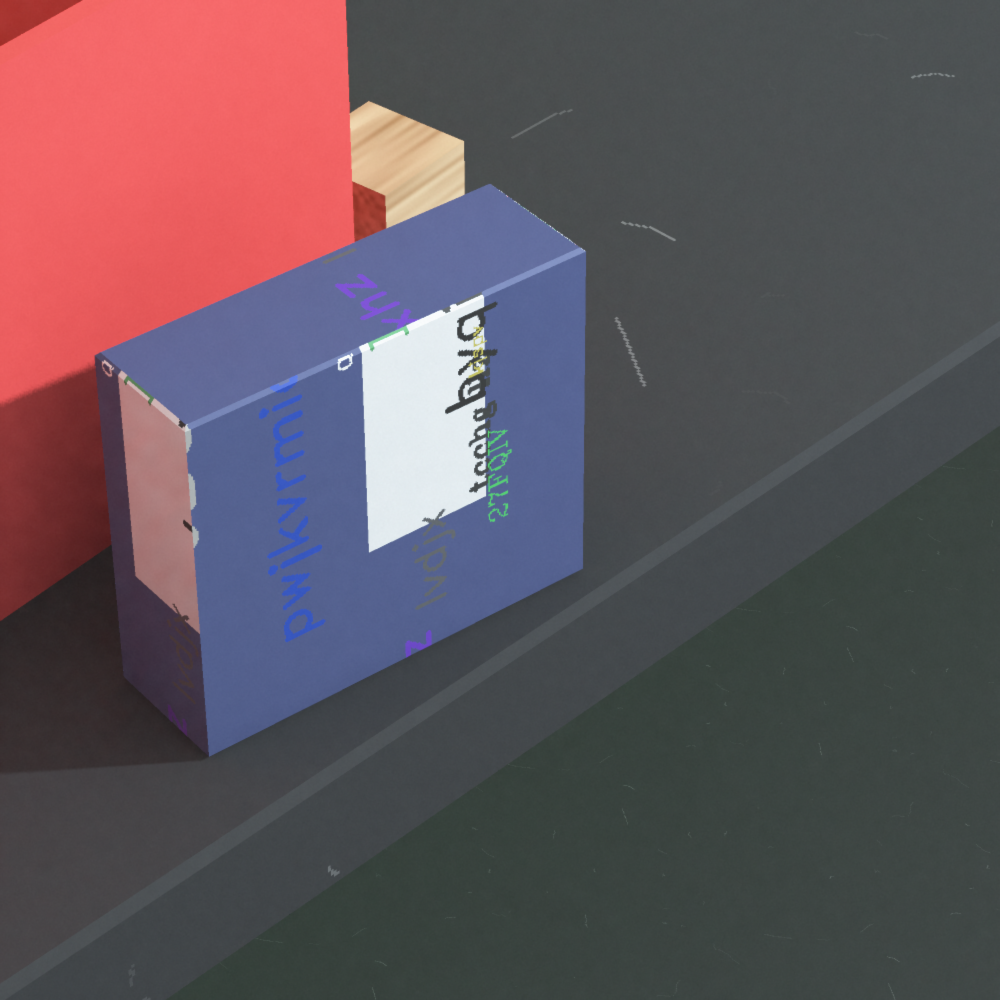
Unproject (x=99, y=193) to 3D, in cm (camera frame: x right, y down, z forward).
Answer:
(-7.6, -5.8, 69.2)

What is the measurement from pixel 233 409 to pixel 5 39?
0.187 metres

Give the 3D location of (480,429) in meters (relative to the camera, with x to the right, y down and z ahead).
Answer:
(-0.004, -0.013, 0.691)

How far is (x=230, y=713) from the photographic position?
2.252 ft

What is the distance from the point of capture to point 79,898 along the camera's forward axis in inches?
26.00

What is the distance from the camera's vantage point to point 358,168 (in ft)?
2.619

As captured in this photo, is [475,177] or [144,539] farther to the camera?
[475,177]

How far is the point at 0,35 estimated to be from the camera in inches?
31.59

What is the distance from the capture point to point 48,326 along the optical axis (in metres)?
0.696

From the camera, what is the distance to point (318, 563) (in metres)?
0.681

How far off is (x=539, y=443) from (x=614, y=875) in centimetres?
102.1

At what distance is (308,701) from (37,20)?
180 mm

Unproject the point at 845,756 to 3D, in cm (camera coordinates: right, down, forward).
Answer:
(16.7, 12.4, 177.1)

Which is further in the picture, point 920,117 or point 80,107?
point 920,117

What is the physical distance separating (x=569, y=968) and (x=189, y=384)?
1.039m

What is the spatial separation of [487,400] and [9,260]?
92 mm

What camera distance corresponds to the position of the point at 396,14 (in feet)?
2.960

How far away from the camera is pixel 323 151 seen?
2.437 feet

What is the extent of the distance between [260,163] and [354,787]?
0.418 ft

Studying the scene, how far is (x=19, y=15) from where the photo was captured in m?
0.794

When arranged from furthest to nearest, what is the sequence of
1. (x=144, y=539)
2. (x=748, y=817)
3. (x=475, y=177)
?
(x=748, y=817)
(x=475, y=177)
(x=144, y=539)

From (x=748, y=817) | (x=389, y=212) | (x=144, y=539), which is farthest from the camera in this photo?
(x=748, y=817)

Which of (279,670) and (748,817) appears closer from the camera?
(279,670)
